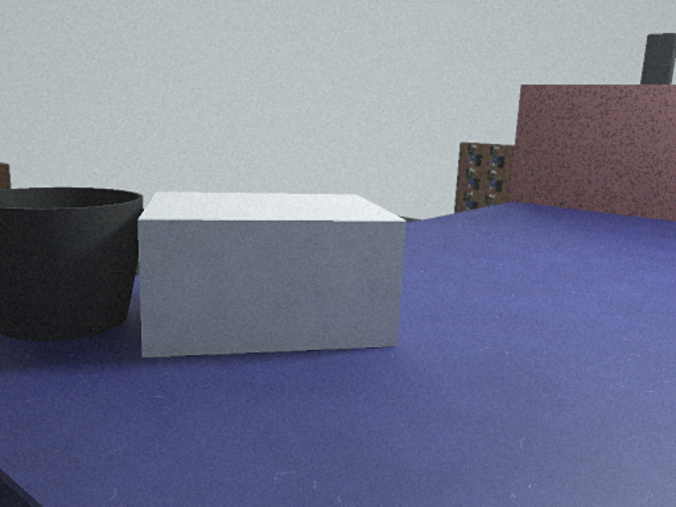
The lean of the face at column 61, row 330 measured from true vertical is 13°.
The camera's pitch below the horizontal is 13°.
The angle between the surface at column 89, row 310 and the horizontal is 78°.
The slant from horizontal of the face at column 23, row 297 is 79°.
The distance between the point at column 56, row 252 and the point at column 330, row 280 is 18 cm.
